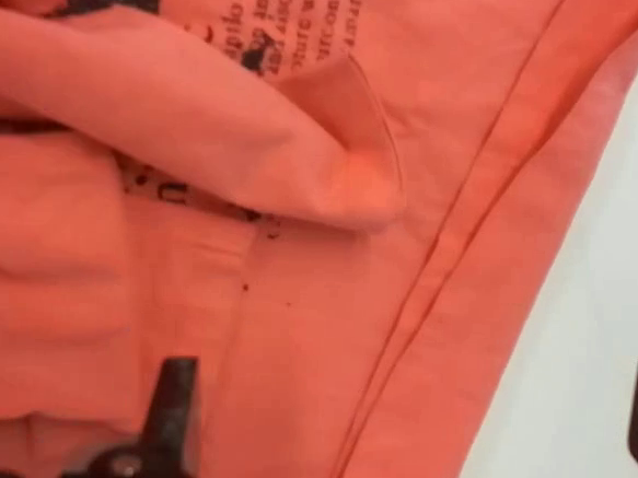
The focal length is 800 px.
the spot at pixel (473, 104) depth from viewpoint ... 317 mm
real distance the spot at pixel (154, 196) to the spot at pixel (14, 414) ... 91 mm
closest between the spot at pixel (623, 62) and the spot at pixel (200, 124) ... the spot at pixel (200, 124)
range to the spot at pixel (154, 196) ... 293 mm
